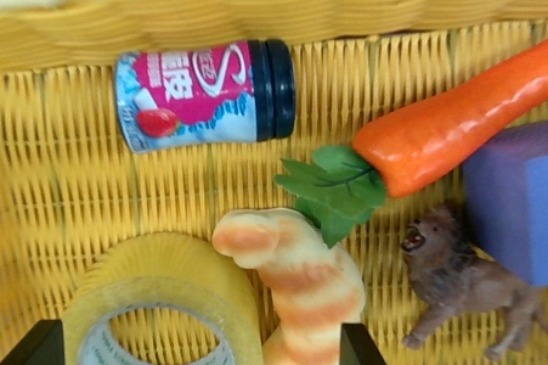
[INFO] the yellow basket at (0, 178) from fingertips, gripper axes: left by 12.2 cm; up by 3.9 cm; forward by 10.7 cm
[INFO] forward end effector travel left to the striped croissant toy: 8.0 cm
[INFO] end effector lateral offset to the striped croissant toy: right by 5.1 cm
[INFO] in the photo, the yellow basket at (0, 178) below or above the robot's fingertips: above
